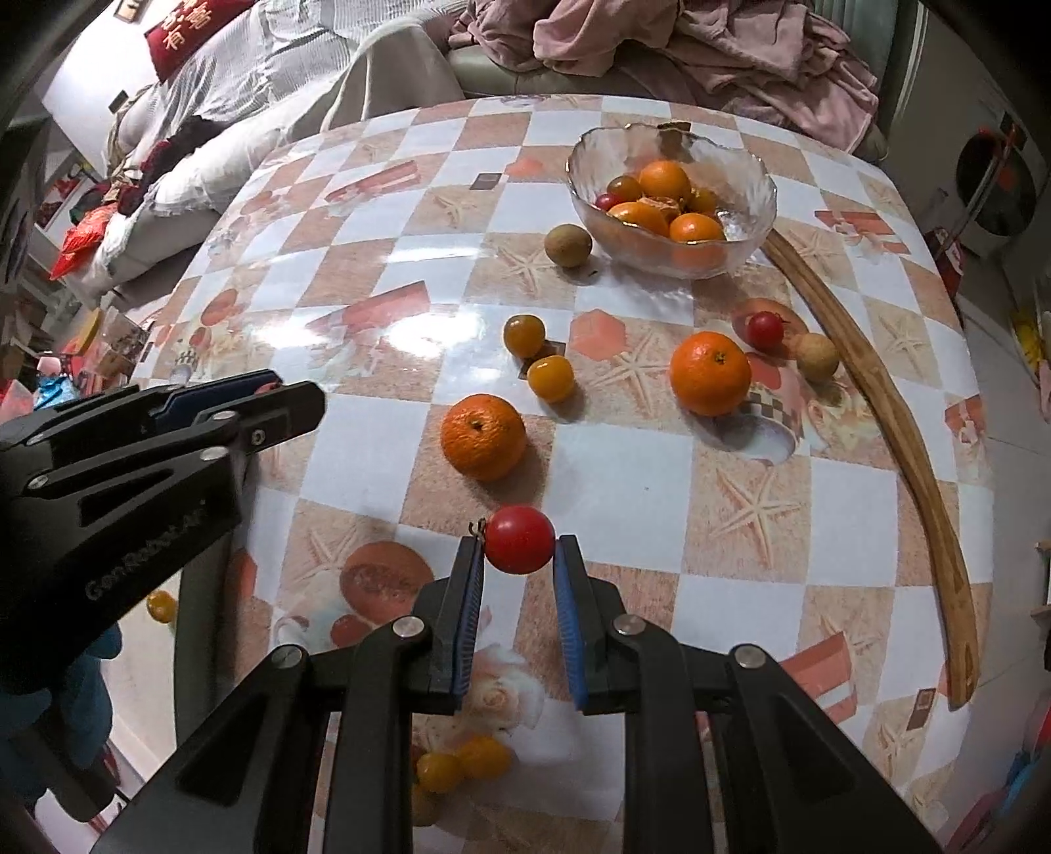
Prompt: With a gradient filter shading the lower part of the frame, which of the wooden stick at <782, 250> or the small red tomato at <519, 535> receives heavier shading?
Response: the small red tomato

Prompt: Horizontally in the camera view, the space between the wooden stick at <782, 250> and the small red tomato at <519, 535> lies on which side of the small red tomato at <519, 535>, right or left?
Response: right

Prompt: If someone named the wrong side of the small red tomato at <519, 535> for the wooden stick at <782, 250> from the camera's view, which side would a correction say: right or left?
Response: right

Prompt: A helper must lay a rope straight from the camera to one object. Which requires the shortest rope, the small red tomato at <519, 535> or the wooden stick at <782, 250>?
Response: the small red tomato

